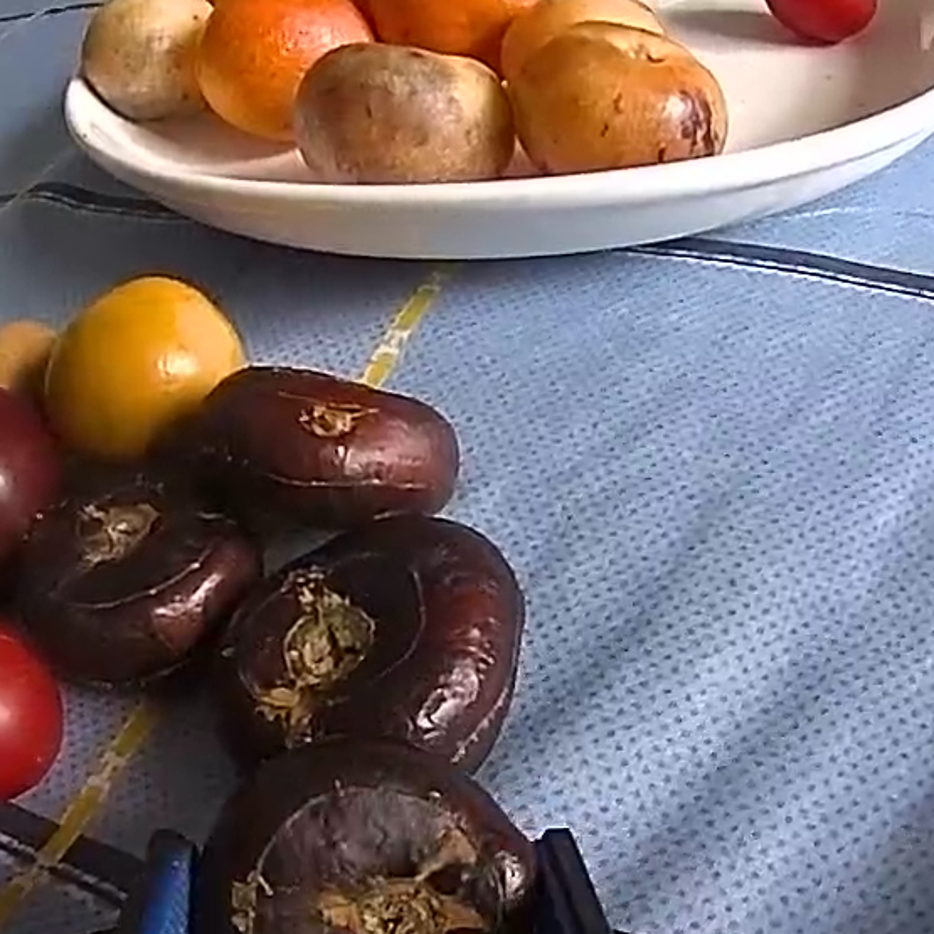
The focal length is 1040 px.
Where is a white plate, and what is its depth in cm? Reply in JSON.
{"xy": [711, 0], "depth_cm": 27.0}
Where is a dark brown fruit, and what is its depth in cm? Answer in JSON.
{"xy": [355, 880], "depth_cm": 10.8}
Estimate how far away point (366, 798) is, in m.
0.11
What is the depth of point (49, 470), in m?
0.17
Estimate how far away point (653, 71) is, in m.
0.18
